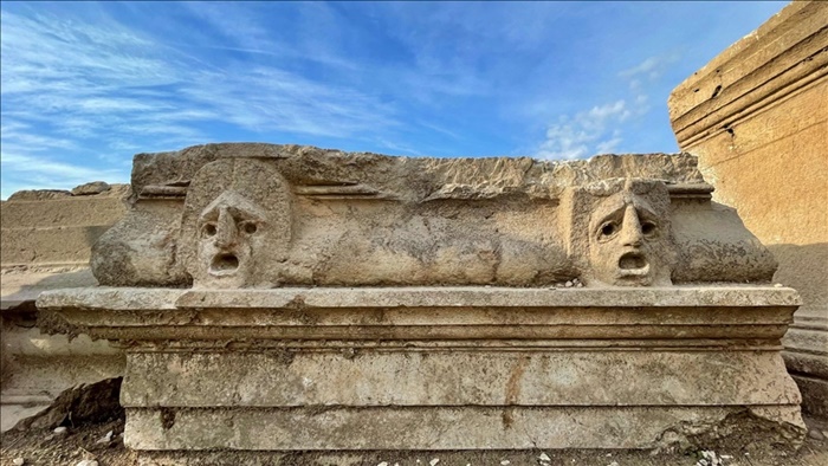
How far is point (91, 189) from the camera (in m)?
3.037
